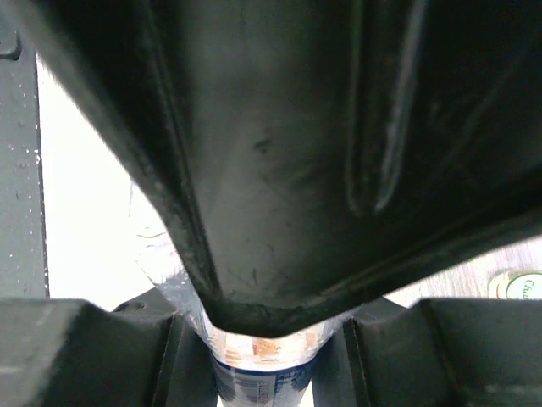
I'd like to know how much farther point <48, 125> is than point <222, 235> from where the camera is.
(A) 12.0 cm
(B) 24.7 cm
B

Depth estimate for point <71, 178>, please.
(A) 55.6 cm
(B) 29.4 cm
B

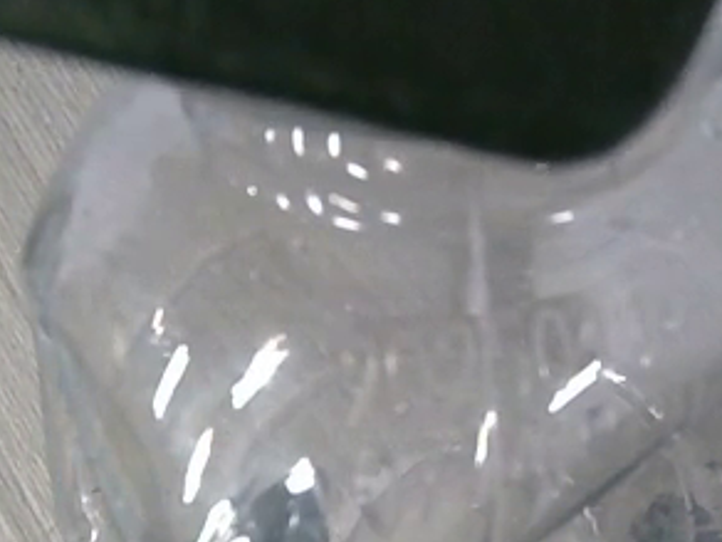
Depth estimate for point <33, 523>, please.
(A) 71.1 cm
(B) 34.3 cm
B

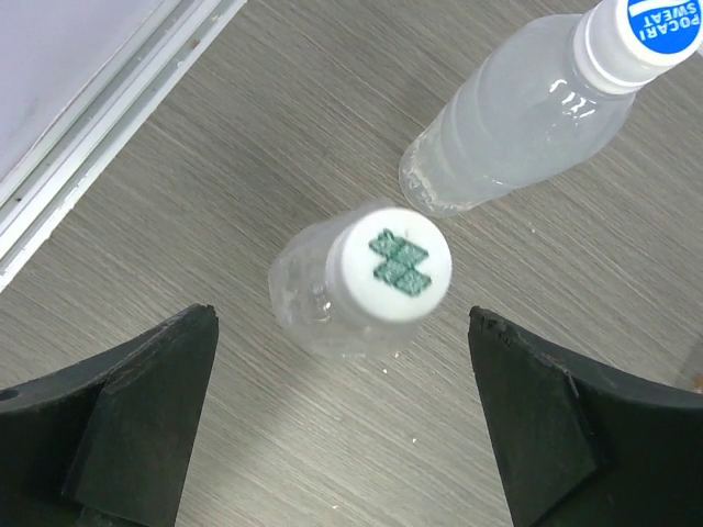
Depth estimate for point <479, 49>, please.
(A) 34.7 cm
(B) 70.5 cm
A

